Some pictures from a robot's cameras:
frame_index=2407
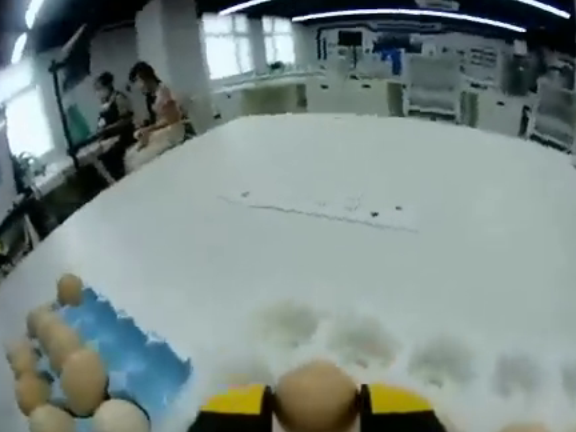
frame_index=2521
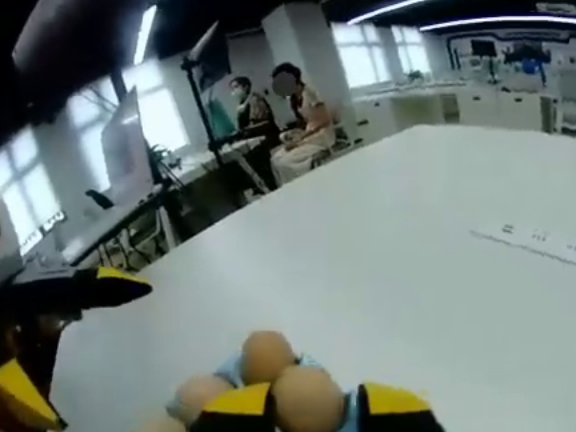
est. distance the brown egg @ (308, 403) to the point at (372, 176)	18.5 in.
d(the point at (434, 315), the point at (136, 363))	12.3 in.
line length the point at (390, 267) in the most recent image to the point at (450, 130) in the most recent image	27.8 in.
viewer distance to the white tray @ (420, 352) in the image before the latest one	6.4 in.
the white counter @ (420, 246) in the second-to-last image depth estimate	10.4 in.
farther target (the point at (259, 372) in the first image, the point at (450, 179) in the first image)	The point at (450, 179) in the first image.
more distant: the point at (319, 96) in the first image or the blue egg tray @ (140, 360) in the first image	The point at (319, 96) in the first image.
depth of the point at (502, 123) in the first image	66.0 in.
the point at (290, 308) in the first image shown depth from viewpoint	8.7 in.
